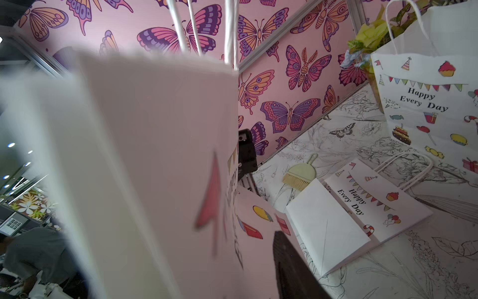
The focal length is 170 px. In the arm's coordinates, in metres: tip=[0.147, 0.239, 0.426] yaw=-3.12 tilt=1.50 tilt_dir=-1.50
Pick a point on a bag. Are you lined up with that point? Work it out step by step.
Bag: at (425, 65)
Where the gripper would land if it went straight down: below the image
Gap right in the image ≈ 0.302 m
Gap up in the image ≈ 0.271 m
Image right, in the arm's axes = (cos(yaw), sin(yaw)) = (cos(-3.12), sin(-3.12)) = (-1.000, -0.022)
Image up, in the arm's axes = (-sin(yaw), cos(yaw)) = (0.022, -1.000)
Move = gap right × image right + gap up × image up = 0.302 × (-1.000, -0.022) + 0.271 × (0.022, -1.000) = (-0.296, -0.278) m
New position = tip + move = (0.147, 0.239) + (-0.296, -0.278) = (-0.149, -0.039) m
Length of the move = √((-0.296)² + (-0.278)²) = 0.406 m
Lined up (within 0.02 m)? 0.406 ≥ 0.02, so no
